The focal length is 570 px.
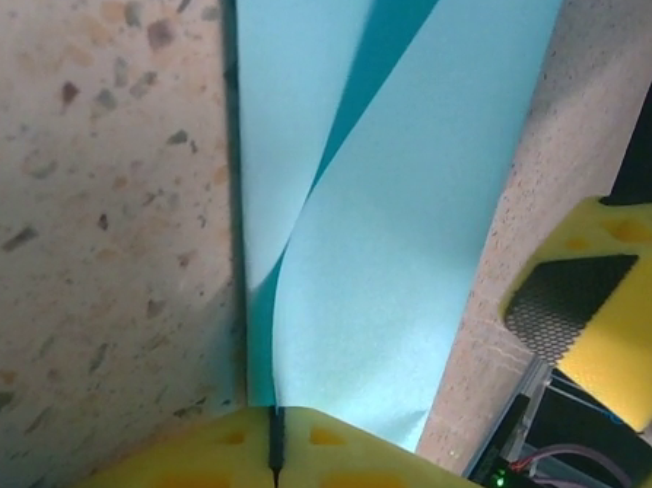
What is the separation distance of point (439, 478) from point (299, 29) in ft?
0.189

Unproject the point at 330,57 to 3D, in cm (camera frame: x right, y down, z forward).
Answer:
(0.1, -2.6, 7.9)

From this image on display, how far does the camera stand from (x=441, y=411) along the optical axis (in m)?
0.252

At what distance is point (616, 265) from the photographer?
4.65 inches

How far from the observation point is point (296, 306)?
0.095 metres

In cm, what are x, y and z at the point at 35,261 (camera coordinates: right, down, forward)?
(-2.8, 0.2, 5.2)

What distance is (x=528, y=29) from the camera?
14.3 cm

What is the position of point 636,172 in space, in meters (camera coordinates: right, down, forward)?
(0.316, -0.074, 0.609)

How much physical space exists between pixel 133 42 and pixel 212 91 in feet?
0.042

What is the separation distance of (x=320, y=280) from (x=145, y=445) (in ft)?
0.126

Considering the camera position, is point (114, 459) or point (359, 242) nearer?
point (114, 459)

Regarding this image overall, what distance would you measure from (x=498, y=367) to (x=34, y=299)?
0.329 m

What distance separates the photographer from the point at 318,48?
7.6cm

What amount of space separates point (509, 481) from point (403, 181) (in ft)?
1.323

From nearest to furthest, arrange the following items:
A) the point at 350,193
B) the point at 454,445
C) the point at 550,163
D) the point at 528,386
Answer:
1. the point at 350,193
2. the point at 550,163
3. the point at 454,445
4. the point at 528,386

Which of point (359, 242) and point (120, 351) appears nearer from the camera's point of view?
point (120, 351)

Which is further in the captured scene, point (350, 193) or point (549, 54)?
point (549, 54)

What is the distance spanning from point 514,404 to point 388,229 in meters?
0.435

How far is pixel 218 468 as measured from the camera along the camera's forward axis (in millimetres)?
70

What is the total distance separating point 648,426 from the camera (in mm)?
145

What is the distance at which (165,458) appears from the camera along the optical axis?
0.235 feet

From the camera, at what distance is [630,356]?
0.432 feet

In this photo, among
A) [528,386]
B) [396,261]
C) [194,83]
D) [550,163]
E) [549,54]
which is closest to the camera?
[194,83]
